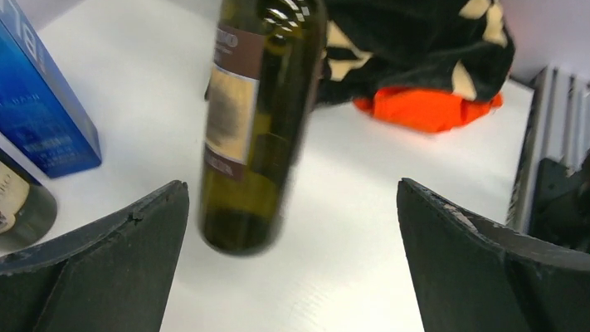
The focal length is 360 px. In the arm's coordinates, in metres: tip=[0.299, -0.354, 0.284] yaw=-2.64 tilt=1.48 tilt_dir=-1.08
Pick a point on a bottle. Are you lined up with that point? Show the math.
Bottle: pixel (269, 44)
Where the gripper would land if lowered vertically: (271, 305)
Gap right in the image ≈ -0.012 m
Gap up in the image ≈ 0.088 m
Image right, in the arm's axes = (cos(yaw), sin(yaw)) = (cos(-2.64), sin(-2.64)) = (-0.877, -0.481)
Image up, in the arm's axes = (-sin(yaw), cos(yaw)) = (0.481, -0.877)
Move = gap right * image right + gap up * image up = -0.012 * (-0.877, -0.481) + 0.088 * (0.481, -0.877) = (0.053, -0.071) m
Target = tip + move = (0.299, -0.354) + (0.053, -0.071) = (0.352, -0.425) m
Distance to move = sqrt(0.053^2 + (-0.071)^2) = 0.089 m
Lined up (within 0.02 m)? 0.089 >= 0.02, so no
